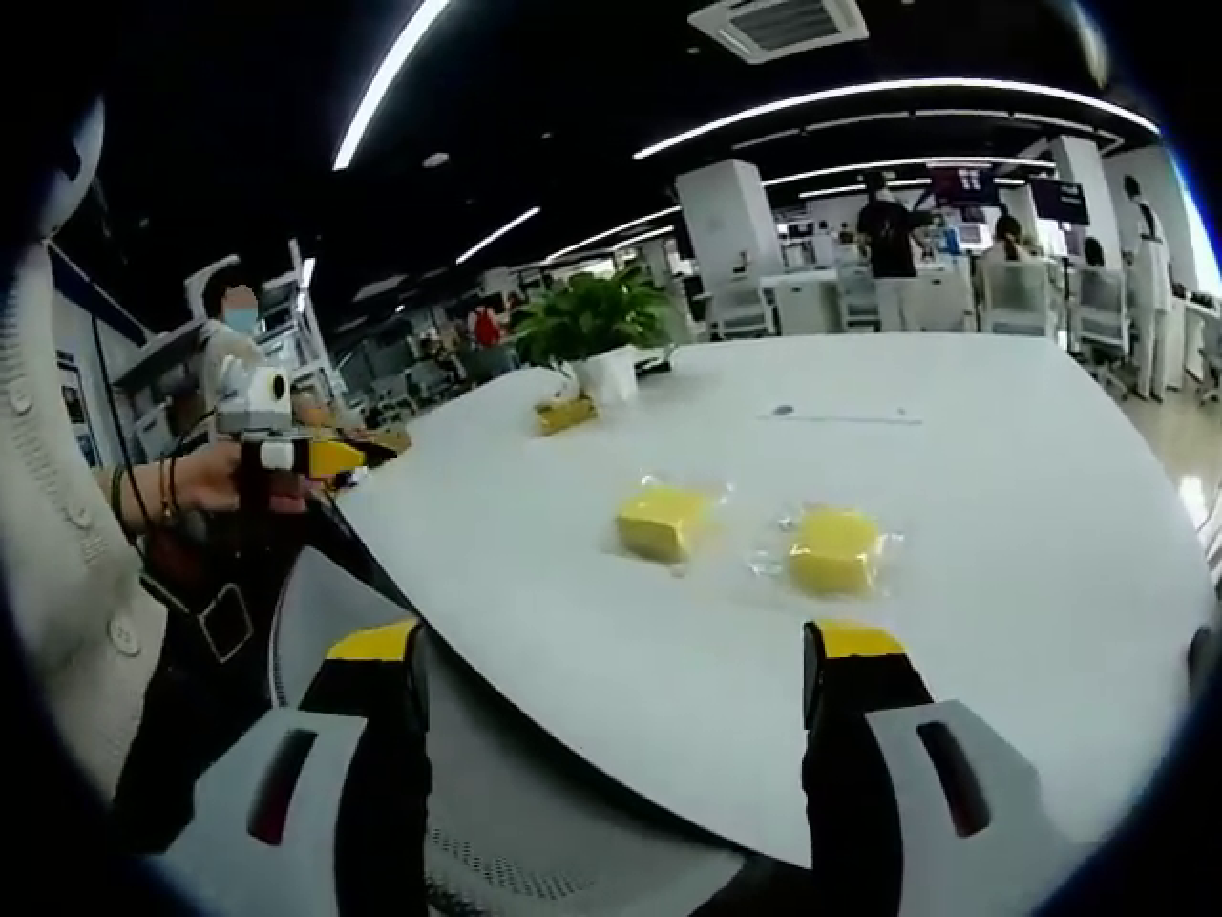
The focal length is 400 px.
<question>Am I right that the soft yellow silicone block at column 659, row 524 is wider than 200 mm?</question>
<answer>No.</answer>
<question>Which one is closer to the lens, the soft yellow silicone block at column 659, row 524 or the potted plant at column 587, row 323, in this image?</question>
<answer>The soft yellow silicone block.</answer>
